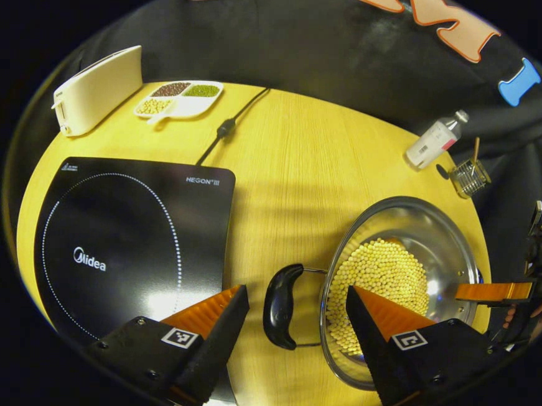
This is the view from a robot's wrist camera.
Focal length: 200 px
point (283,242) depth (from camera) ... 8.8 inches.
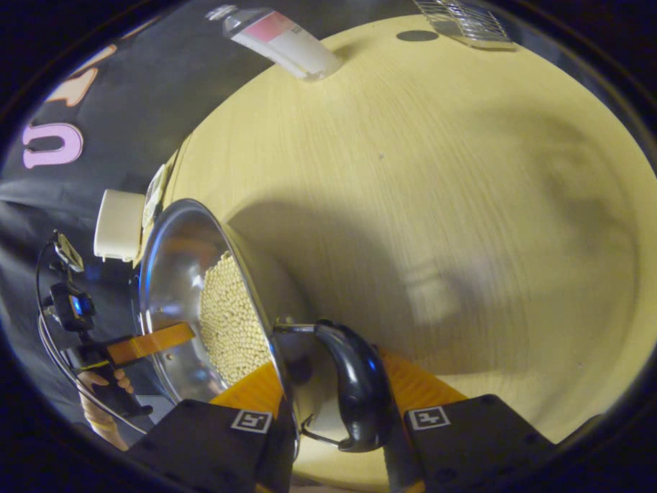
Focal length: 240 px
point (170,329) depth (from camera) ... 9.4 inches.
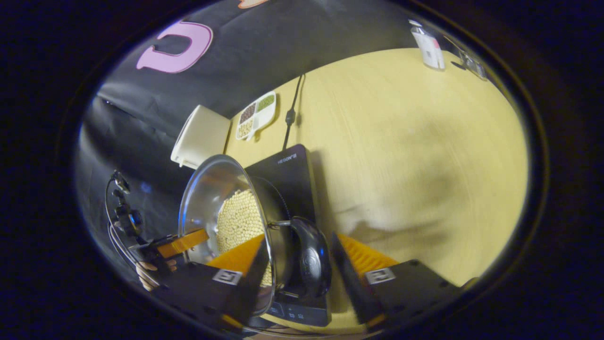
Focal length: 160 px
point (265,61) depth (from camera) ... 12.9 inches.
